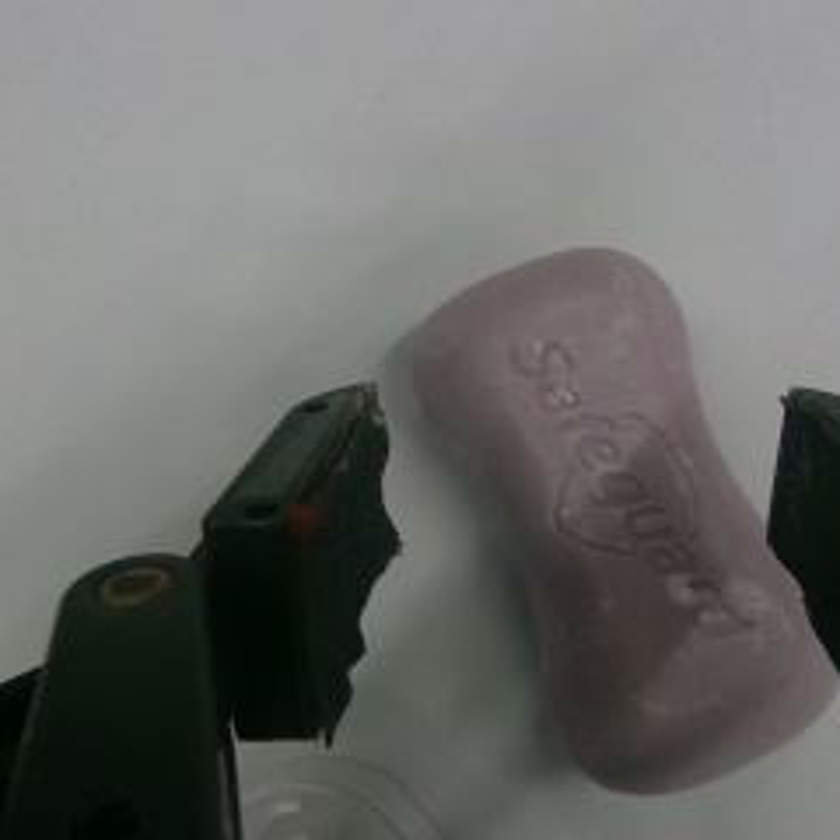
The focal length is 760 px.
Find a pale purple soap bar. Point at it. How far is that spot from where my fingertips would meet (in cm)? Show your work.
Where the fingertips would meet: at (580, 463), depth ≈ 11.2 cm
Pale purple soap bar: at (687, 673), depth ≈ 11.5 cm
Forward = object depth − fingertip depth = 11.5 − 11.2 = 0.3 cm
Right of the fingertips ≈ 1.7 cm
Down from the fingertips ≈ 3.2 cm
Total distance = √(forward² + right² + down²) = √(0.3² + 1.7² + 3.2²) = 3.6 cm
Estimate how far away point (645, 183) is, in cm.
16.7
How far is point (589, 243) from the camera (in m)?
0.16
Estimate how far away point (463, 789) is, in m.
0.14
